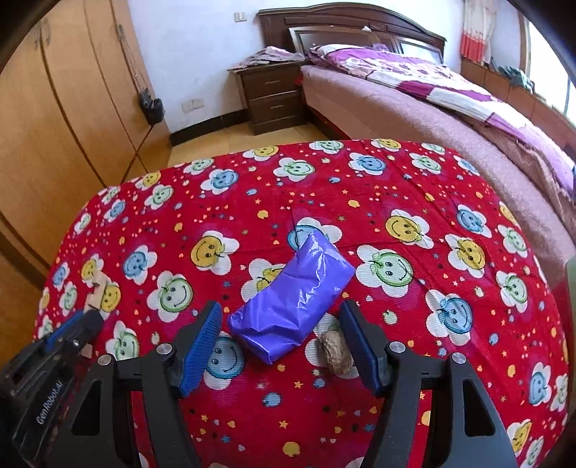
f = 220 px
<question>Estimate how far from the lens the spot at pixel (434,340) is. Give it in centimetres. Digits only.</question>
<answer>9.8</answer>
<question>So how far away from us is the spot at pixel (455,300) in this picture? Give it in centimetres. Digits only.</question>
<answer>10.8</answer>
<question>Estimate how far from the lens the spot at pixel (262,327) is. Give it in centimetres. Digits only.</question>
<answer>9.5</answer>
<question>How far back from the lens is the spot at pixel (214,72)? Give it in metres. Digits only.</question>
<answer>1.235</answer>
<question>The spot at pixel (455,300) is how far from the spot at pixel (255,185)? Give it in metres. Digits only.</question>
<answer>0.183</answer>
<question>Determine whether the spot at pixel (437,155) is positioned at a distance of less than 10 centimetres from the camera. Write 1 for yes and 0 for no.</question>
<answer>0</answer>
